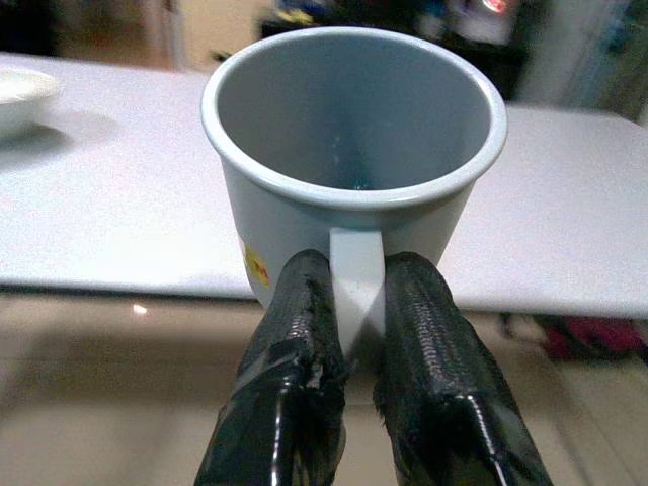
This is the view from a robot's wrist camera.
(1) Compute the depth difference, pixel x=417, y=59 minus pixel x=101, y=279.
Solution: -6.8 in
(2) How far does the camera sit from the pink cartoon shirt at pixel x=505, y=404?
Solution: The camera can't see the pink cartoon shirt from here.
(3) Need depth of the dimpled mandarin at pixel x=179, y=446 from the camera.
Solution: I don't see any dimpled mandarin in this image.
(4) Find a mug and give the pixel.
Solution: x=352, y=168
